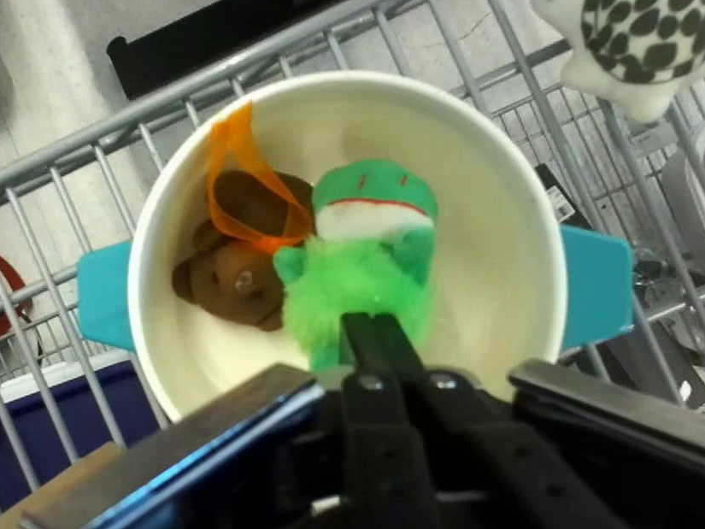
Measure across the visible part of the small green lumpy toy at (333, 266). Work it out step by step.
True span ≈ 4.4 cm
Edge pixels: (278, 275), (434, 251)
Span in pixels = √((434 - 278)² + (275 - 251)²) = 158 px
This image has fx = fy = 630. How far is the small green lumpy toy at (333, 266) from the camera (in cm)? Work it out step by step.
Depth = focal length × true span / span in pixels = 630 × 4.4 / 158 = 17.5 cm
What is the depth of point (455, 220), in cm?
18.4
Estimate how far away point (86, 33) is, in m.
0.934
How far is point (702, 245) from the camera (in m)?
0.659
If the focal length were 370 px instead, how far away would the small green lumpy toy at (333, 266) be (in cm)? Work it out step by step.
Depth = focal length × true span / span in pixels = 370 × 4.4 / 158 = 10.3 cm
